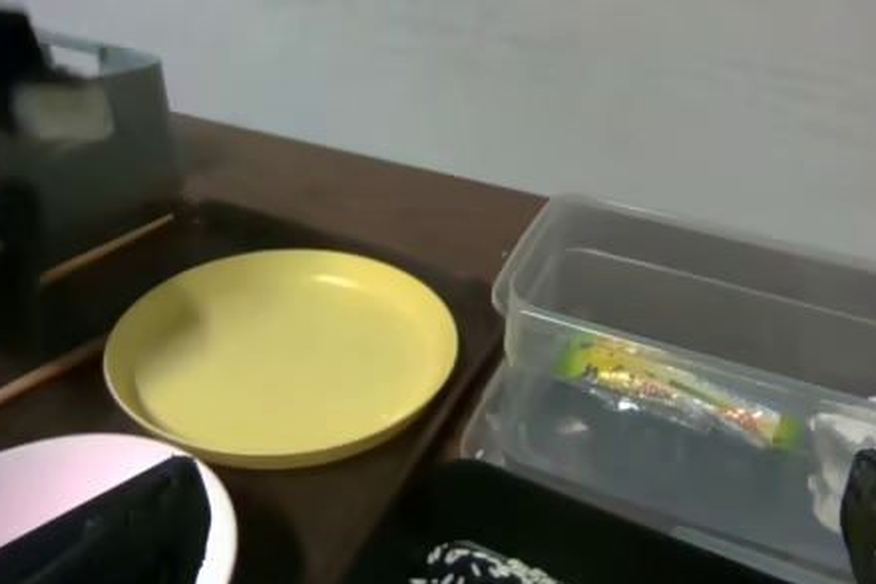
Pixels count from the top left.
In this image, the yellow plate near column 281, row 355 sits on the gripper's left.
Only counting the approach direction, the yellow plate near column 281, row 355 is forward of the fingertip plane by 0.246 m.
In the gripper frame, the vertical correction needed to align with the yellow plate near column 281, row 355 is 0.125 m down.
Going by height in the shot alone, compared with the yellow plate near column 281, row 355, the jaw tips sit lower.
